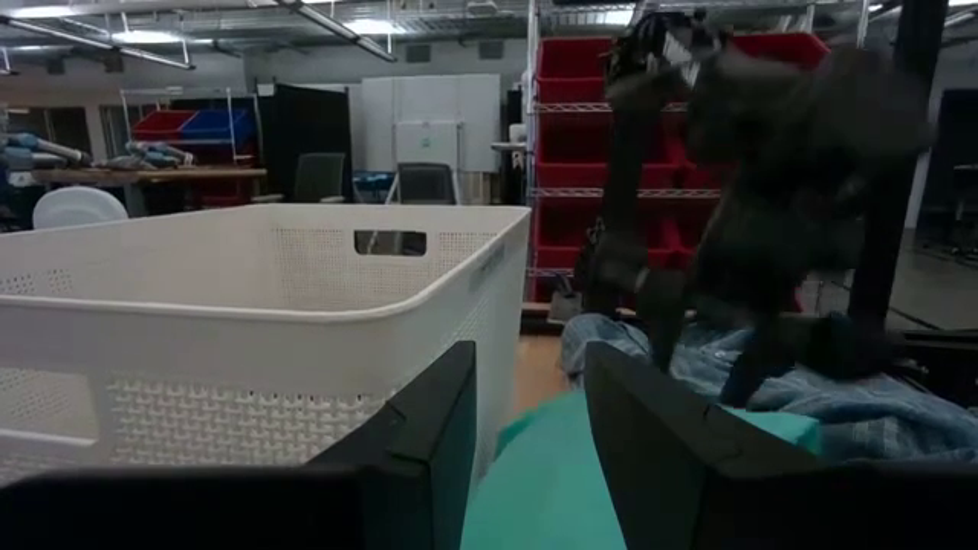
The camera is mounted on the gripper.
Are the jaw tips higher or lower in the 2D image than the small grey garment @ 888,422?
In the 2D image, the jaw tips appear higher than the small grey garment @ 888,422.
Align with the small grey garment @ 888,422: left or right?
Pretty sure it's right.
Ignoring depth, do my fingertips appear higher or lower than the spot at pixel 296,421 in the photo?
The fingertips are higher in the photo.
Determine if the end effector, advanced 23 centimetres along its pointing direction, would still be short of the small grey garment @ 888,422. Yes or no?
No
